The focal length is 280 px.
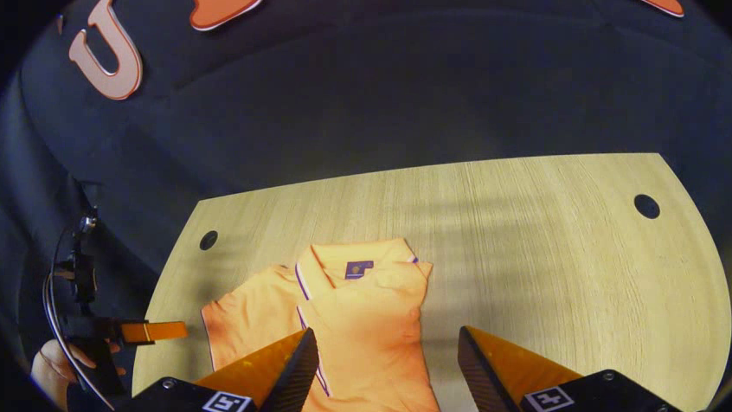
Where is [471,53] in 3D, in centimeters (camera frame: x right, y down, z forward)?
(12.4, -21.2, 27.2)

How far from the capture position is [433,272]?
34.6 cm

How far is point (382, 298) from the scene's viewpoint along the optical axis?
1.062 feet

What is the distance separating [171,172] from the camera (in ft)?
1.83

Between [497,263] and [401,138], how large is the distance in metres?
0.26

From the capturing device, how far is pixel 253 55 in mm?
301

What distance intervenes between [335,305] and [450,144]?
33.5 cm

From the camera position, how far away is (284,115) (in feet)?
1.33

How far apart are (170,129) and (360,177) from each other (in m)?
0.41

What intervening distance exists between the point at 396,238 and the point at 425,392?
0.24m

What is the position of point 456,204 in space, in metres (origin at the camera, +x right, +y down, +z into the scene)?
(0.140, -0.003, 0.416)

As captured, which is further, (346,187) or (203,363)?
(346,187)

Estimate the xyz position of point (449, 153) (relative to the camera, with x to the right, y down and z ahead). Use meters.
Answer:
(0.144, -0.105, 0.462)

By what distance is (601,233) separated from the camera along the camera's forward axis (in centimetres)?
29.1

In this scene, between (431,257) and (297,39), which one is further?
(431,257)

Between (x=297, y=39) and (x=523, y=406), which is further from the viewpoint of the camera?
(x=297, y=39)

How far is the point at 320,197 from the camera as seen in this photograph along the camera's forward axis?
1.721 ft

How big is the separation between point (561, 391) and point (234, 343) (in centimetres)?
42.8

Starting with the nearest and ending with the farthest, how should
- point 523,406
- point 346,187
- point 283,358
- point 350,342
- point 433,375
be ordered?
point 523,406 < point 283,358 < point 433,375 < point 350,342 < point 346,187

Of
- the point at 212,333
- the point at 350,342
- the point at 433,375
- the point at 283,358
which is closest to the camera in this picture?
the point at 283,358

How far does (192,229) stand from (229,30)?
526 millimetres

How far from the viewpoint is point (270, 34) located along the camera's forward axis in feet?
0.89

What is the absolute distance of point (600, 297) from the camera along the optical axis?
233mm
